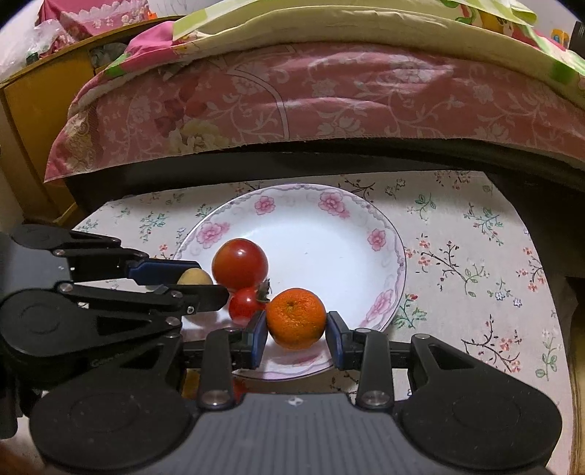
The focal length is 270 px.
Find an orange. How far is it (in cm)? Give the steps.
Position in the image: (295, 314)
Endpoints: (278, 294), (314, 342)
Size in the image = √((314 - 278)² + (342 - 294)²) = 60 px
Physical size ≈ 3.1 cm
Depth = focal length · physical size / size in the image = 270 · 3.1 / 60 = 13.9 cm
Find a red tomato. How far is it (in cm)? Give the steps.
Position in the image: (240, 264)
Endpoints: (234, 239), (243, 288)
Size in the image = √((243 - 234)² + (288 - 239)²) = 50 px
Physical size ≈ 3.7 cm
Depth = focal length · physical size / size in the image = 270 · 3.7 / 50 = 20.0 cm
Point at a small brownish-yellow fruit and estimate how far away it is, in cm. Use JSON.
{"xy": [193, 276], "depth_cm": 17.4}
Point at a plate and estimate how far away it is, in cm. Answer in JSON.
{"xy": [325, 241], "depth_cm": 23.5}
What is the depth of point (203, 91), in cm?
25.4
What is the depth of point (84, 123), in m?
0.303
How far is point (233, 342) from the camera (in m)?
0.099
